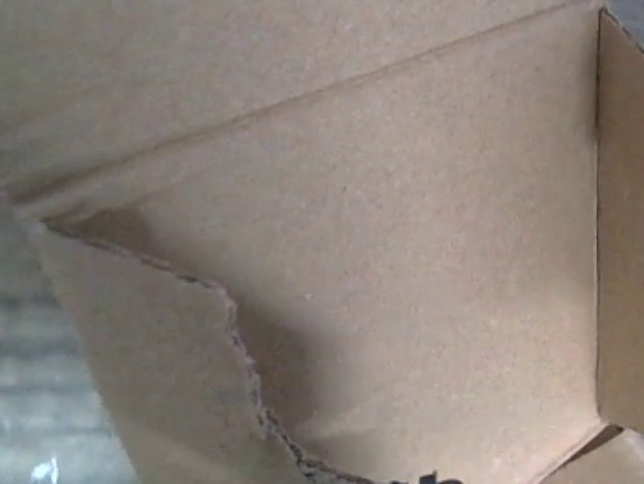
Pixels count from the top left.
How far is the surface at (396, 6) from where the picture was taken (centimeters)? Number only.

9.9

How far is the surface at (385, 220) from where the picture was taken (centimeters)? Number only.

10.9

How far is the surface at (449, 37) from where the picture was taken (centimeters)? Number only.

10.5

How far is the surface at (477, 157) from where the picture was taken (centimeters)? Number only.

11.5

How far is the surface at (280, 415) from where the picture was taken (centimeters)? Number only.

10.9

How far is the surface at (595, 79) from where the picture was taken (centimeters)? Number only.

12.3

